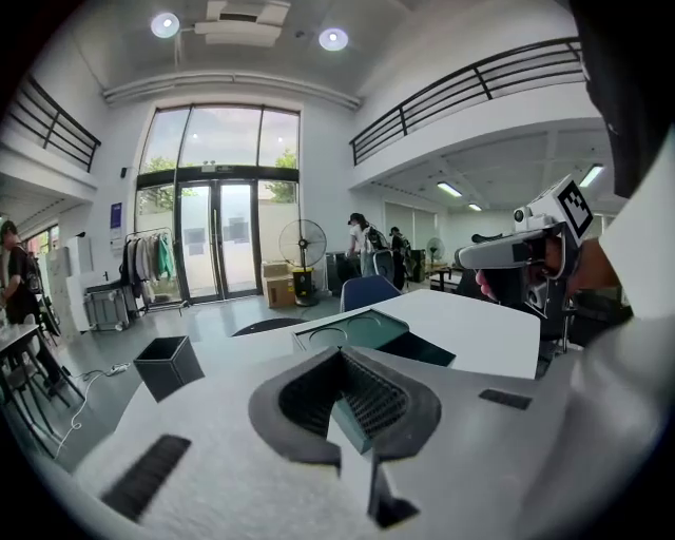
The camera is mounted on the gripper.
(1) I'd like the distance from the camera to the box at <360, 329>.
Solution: about 38.2 cm
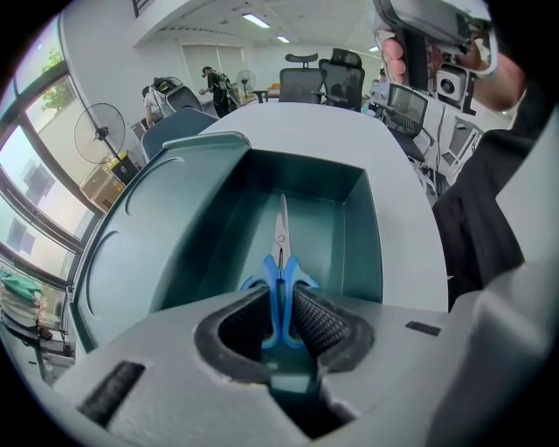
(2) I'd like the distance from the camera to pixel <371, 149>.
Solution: about 26.1 cm
